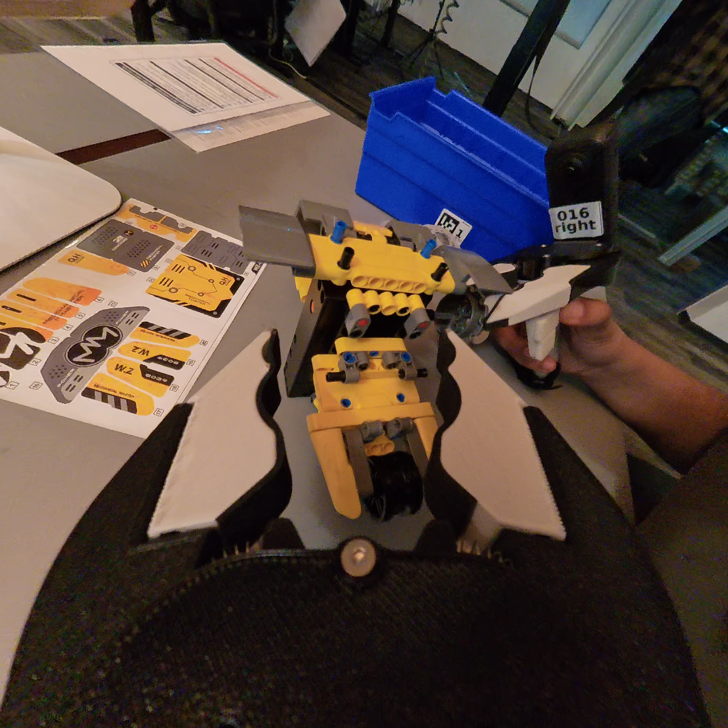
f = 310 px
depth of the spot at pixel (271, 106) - 17.7 inches
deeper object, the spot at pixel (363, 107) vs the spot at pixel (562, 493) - the spot at pixel (363, 107)
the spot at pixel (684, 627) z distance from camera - 7.9 inches
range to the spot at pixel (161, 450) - 3.0 inches
